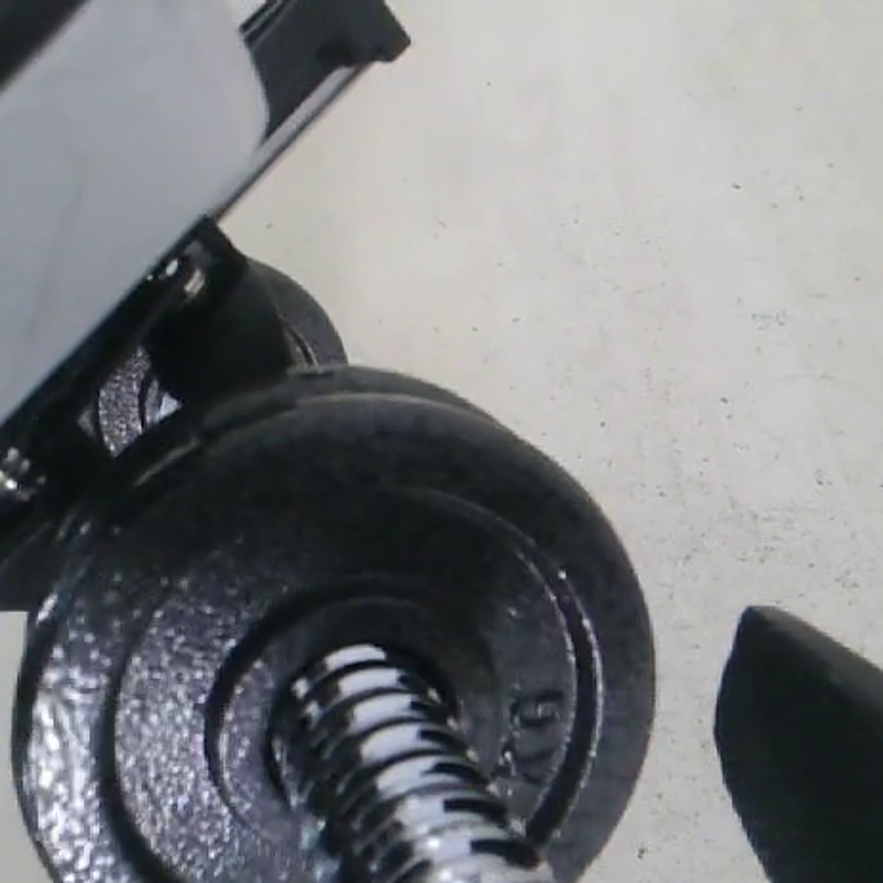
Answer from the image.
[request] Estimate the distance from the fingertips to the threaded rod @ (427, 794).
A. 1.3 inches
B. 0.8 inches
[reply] A. 1.3 inches
